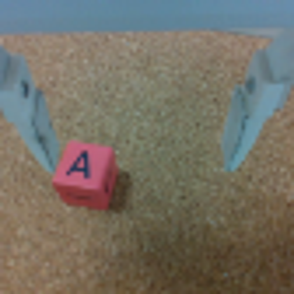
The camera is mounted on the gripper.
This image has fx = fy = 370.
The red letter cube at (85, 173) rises 0.035m from the table.
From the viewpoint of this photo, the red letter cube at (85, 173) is 0.253m away.
